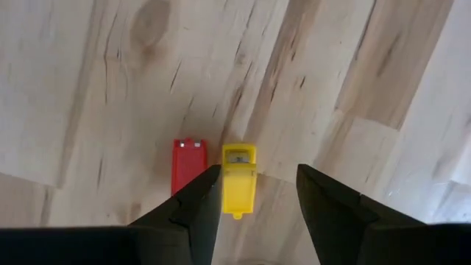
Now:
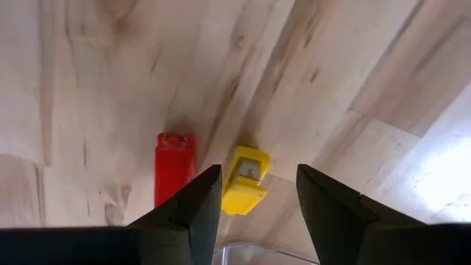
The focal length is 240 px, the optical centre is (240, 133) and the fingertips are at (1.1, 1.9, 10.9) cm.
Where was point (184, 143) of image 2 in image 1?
[199, 144]
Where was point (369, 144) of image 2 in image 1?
[358, 140]
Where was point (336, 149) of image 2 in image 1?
[331, 147]
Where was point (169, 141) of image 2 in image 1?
[185, 143]
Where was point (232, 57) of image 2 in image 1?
[236, 72]
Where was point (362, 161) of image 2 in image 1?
[356, 158]
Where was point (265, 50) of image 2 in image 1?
[261, 65]
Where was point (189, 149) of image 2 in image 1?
[203, 150]
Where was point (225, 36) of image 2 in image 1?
[231, 56]
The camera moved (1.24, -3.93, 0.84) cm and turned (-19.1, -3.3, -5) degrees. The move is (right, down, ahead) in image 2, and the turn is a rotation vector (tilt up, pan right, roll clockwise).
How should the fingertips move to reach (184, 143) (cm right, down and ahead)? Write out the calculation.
Same point in image 1: (199, 144)
Lens distortion: small
With the camera's turn undone = (199, 144) rotated by (19.1, 3.3, 5) degrees = (215, 59)
Shift in y = 59 - 143 = -84 px
Pixels from centre = 59 - 133 = -74 px
Depth = (focal length · move down - pixels from centre · move ahead) / shift = (240 · (-3.93) - (-74) · 0.84) / (-84) = (-943.2 - (-62.16)) / (-84) = -881.04 / (-84) = 10.5 cm
Right of the camera = (x - centre x) · depth / focal length = (184 - 240) · 10.5 / 240 = -2.5 cm
Down from the camera = (y - centre y) · depth / focal length = (143 - 133) · 10.5 / 240 = 0.4 cm
Offset = (right, down, depth) - fingertips = (-2.5, 0.4, 10.5) - (1.1, 1.9, 10.9) = (-3.6, -1.5, -0.4) cm
Between the fingers? maybe
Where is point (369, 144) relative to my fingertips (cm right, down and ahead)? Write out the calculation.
Same point in image 1: (358, 140)
Lens distortion: small
With the camera's turn undone = (358, 140) rotated by (19.1, 3.3, 5) degrees = (384, 69)
Shift in y = 69 - 144 = -75 px
Pixels from centre = 69 - 133 = -64 px
Depth = (focal length · move down - pixels from centre · move ahead) / shift = (240 · (-3.93) - (-64) · 0.84) / (-75) = (-943.2 - (-53.76)) / (-75) = -889.44 / (-75) = 11.9 cm
Right of the camera = (x - centre x) · depth / focal length = (369 - 240) · 11.9 / 240 = 6.4 cm
Down from the camera = (y - centre y) · depth / focal length = (144 - 133) · 11.9 / 240 = 0.5 cm
Offset = (right, down, depth) - fingertips = (6.4, 0.5, 11.9) - (1.1, 1.9, 10.9) = (5.3, -1.4, 1.0) cm
Between the fingers? no
